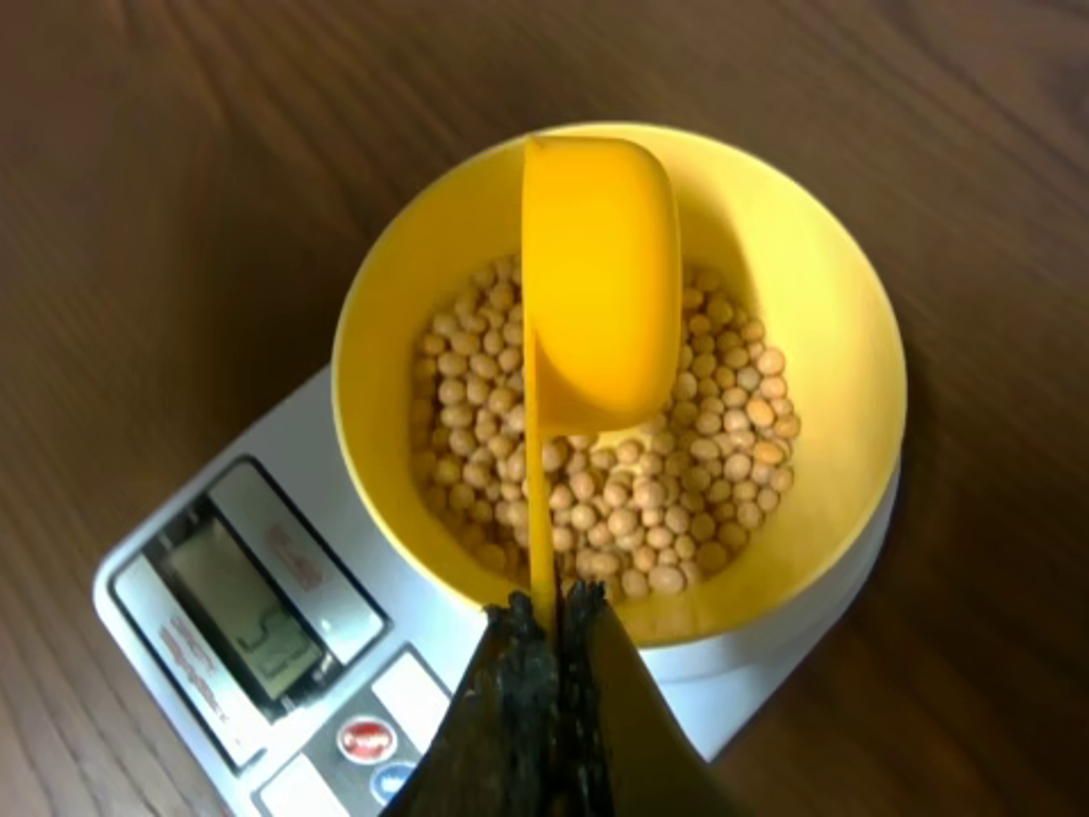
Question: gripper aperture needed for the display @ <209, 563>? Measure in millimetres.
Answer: Approximately 18mm.

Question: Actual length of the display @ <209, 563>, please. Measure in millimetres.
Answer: Approximately 51mm.

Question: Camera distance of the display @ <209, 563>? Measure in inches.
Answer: Approximately 8.1in.

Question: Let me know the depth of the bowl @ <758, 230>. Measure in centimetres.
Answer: Approximately 17.6cm.

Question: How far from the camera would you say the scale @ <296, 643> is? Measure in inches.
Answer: Approximately 7.7in.

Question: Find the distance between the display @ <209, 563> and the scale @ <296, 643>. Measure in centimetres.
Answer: Approximately 3.4cm.

